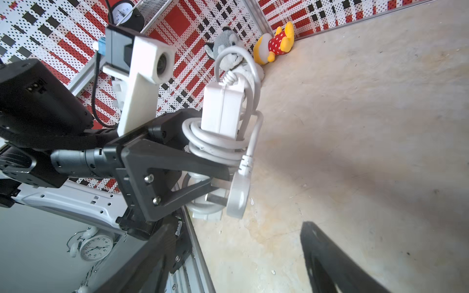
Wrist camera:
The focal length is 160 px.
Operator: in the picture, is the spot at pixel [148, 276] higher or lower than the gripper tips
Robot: lower
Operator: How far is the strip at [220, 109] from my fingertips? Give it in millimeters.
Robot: 84
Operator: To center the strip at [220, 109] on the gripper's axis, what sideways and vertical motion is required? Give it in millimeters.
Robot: 13 left, 53 up
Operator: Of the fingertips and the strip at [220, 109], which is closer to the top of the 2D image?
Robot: the strip at [220, 109]
